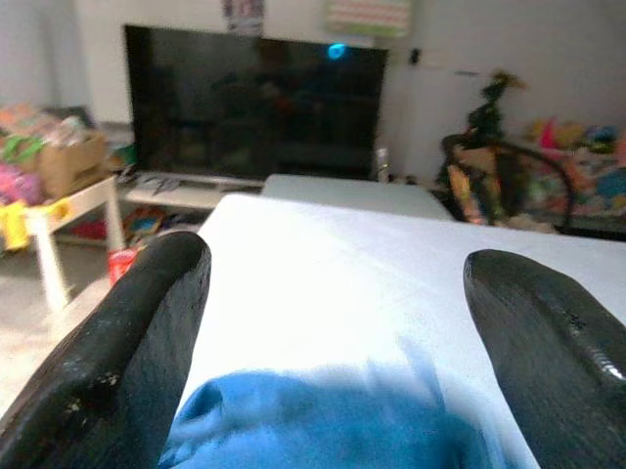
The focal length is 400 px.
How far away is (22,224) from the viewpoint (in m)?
1.23

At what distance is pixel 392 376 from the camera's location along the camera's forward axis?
0.32 meters

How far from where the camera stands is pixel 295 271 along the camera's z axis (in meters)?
0.47

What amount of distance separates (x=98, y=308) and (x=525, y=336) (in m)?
0.08

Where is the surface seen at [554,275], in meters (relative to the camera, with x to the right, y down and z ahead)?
(0.046, 0.008, 0.077)

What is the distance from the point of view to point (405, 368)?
32.8 centimetres

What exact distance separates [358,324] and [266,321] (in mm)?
88

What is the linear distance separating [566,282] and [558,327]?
1.2cm

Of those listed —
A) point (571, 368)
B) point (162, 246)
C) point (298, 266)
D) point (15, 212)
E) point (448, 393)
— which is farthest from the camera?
point (15, 212)

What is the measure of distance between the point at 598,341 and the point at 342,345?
30.3 cm

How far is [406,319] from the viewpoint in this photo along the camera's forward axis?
397 mm

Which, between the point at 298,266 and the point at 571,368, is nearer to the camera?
the point at 571,368

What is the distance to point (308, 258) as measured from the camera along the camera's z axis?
50.9cm

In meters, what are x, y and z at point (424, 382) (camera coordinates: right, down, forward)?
(0.084, 0.119, 0.314)

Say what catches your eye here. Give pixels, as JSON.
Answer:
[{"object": "cloth", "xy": [323, 430]}, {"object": "dark television", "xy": [254, 108]}]

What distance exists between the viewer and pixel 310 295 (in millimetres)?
425

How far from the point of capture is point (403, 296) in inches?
17.21

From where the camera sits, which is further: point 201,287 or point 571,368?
point 201,287
